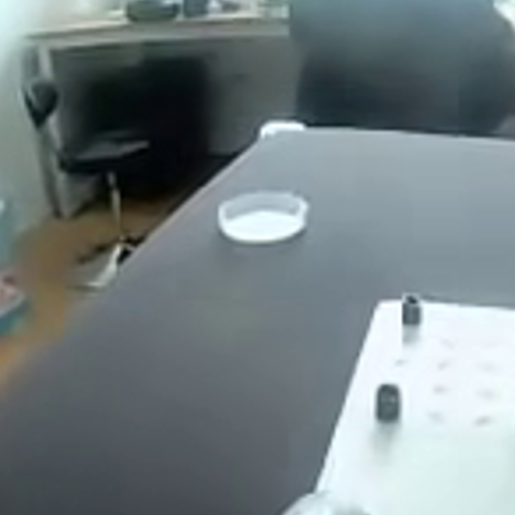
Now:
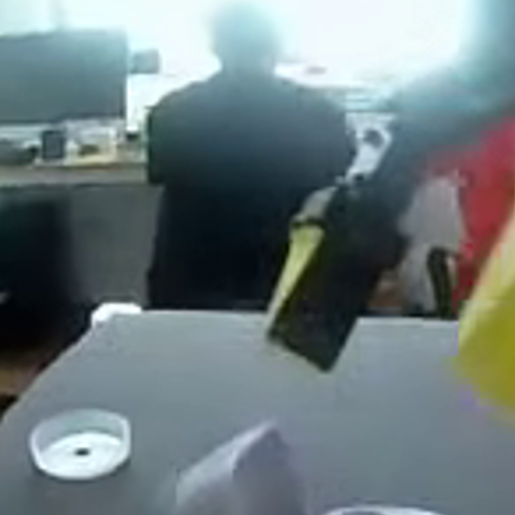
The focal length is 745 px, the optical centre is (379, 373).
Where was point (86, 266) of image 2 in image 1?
[226, 117]
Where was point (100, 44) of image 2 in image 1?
out of view
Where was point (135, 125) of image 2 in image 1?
out of view
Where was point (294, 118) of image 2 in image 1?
out of view
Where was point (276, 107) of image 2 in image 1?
out of view
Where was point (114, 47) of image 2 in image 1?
out of view
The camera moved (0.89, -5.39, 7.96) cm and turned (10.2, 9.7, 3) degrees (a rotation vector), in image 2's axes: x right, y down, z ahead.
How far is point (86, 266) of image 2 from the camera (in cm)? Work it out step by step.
Match in image 1: (226, 117)
Lens distortion: too large to triangulate
Estimated depth ≈ 248.9 cm
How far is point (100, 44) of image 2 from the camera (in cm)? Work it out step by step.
Match in image 1: out of view, so can't triangulate
Estimated depth ≈ 212.3 cm
